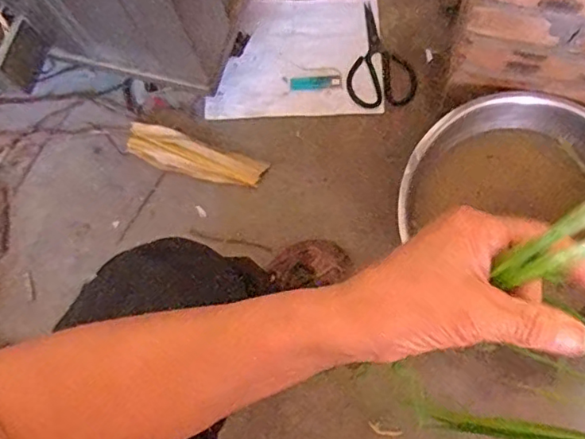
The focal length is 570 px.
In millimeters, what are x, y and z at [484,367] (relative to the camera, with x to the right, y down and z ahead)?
(254, 195, 730)

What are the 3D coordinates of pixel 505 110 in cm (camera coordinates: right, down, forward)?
(28.8, -14.8, 74.4)

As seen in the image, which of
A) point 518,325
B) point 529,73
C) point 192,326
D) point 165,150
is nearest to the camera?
point 518,325

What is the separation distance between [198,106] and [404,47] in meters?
0.32

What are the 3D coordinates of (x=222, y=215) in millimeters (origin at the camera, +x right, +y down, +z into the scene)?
(-99, -6, 851)

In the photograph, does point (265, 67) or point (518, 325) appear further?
point (265, 67)

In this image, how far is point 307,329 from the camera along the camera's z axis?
10.64 inches

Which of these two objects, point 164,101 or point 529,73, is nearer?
point 529,73

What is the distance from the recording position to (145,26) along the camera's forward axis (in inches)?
27.24

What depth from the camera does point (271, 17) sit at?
875mm

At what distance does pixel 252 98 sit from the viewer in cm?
86.8

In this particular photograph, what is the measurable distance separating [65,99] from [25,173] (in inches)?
4.87

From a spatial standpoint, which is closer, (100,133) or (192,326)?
(192,326)

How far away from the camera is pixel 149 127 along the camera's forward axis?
82.2 cm

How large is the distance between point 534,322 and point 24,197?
77.7cm

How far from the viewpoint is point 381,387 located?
74.6 cm

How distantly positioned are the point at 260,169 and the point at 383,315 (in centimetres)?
59.9

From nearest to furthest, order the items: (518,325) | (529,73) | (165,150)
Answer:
(518,325), (529,73), (165,150)

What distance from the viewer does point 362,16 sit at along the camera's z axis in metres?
0.88

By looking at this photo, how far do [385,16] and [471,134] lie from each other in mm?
248

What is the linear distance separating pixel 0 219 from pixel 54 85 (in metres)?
0.21

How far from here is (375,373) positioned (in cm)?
74.9

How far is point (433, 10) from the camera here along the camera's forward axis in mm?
864
